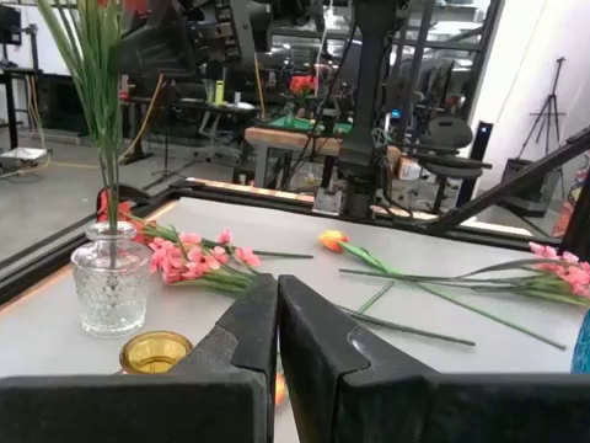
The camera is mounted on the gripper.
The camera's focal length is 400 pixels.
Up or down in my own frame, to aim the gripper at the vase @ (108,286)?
down
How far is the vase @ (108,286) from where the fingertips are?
28.1 cm
